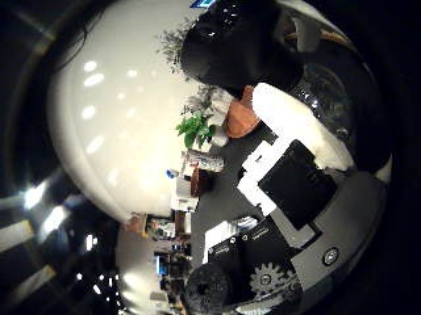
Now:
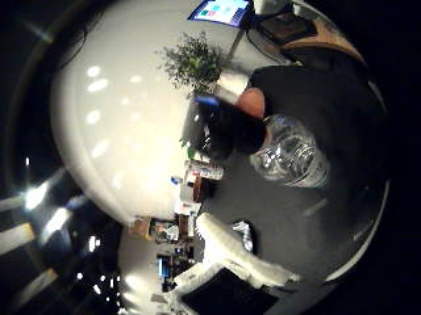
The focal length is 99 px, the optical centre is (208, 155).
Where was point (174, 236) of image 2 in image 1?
[170, 233]
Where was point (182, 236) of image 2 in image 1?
[179, 233]
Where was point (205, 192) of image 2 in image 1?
[204, 185]
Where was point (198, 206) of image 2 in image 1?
[195, 201]
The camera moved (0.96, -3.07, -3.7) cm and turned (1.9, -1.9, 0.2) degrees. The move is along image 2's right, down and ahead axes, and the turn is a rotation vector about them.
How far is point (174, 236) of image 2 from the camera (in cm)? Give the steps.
In image 1: (170, 233)
Lens distortion: too large to triangulate
Depth by eye ≈ 121.7 cm
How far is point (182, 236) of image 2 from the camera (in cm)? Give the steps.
In image 1: (179, 233)
Lens distortion: too large to triangulate
Depth by eye ≈ 114.2 cm
